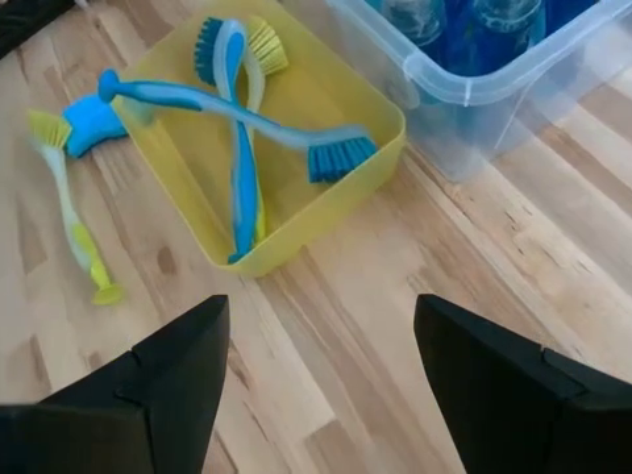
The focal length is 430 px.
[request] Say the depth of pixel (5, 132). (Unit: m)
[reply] 0.527
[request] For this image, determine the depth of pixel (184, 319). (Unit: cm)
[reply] 8.8
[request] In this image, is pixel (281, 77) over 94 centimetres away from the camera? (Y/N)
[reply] N
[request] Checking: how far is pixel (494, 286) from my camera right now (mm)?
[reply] 336
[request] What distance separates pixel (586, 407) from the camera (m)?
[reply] 0.058
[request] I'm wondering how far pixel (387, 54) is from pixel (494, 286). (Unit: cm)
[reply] 19.1
